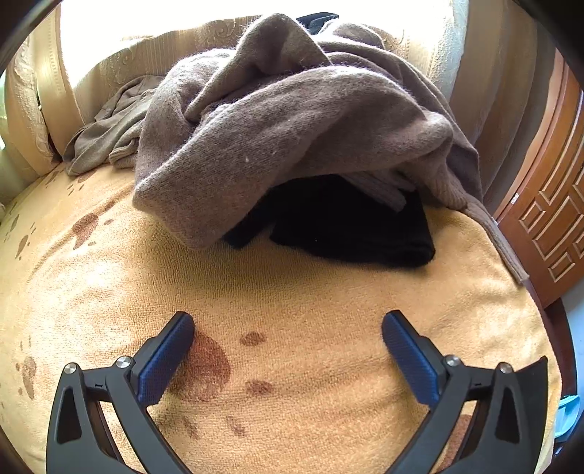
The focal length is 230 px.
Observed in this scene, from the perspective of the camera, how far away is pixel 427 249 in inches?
4.99

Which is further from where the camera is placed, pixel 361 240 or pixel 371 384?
pixel 361 240

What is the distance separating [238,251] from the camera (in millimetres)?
147

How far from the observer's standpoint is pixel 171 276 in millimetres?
134

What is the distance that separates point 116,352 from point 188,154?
0.386ft

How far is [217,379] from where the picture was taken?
9.4cm

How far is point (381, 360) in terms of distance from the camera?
99mm

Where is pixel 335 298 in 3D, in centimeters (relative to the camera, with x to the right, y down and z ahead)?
(2.8, 2.9, 12.5)

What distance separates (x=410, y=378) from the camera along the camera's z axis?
7.0 cm

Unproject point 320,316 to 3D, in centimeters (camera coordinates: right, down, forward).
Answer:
(1.8, 3.7, 11.8)

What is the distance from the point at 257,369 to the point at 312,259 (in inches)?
2.96

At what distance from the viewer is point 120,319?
11.0cm

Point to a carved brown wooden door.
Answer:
[548,226]

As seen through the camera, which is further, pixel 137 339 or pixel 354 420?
pixel 137 339

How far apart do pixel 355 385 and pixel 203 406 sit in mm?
76

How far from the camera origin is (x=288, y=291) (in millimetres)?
128

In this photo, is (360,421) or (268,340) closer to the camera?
(360,421)

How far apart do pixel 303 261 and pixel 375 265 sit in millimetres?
47
